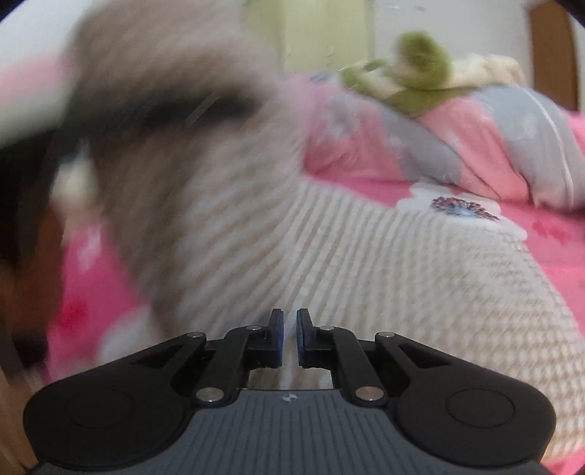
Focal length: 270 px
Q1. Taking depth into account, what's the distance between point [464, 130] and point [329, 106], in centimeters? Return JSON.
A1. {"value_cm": 28.7}

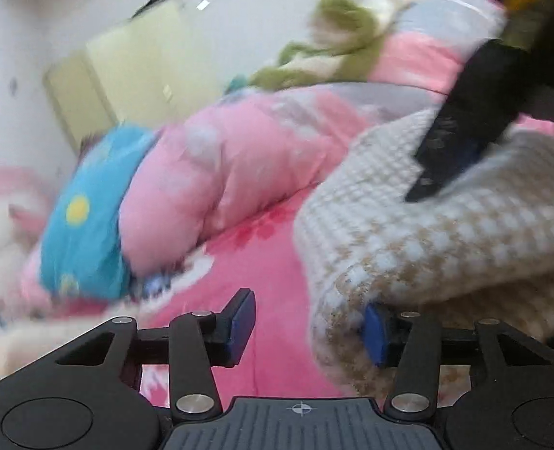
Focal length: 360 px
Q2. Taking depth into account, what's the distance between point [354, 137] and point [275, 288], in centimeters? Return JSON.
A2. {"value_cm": 38.5}

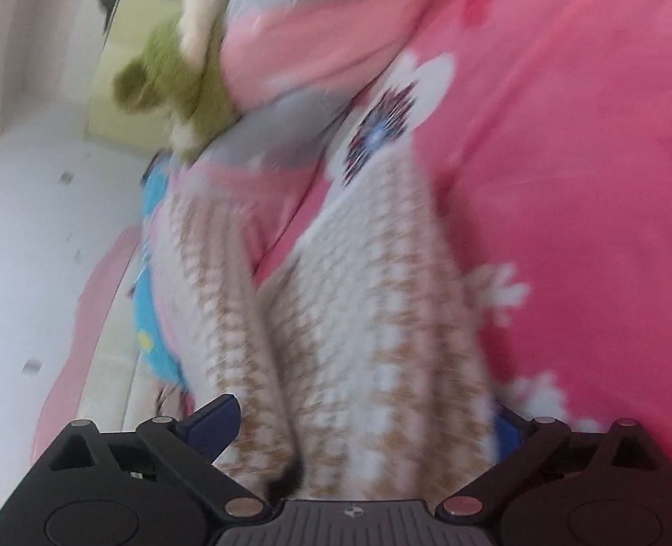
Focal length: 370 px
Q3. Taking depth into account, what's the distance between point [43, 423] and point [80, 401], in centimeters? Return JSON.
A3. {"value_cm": 18.8}

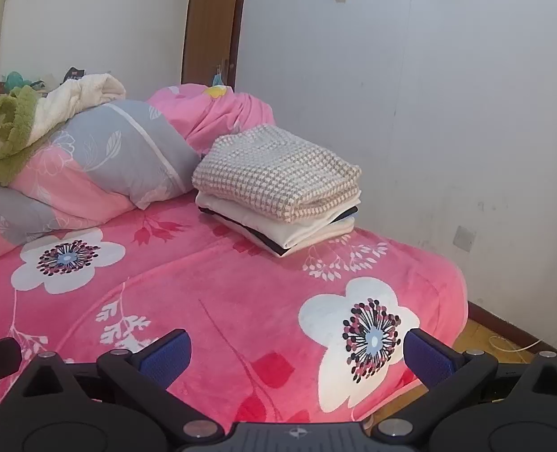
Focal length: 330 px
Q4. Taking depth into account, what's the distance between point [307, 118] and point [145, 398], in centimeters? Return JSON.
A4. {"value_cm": 177.3}

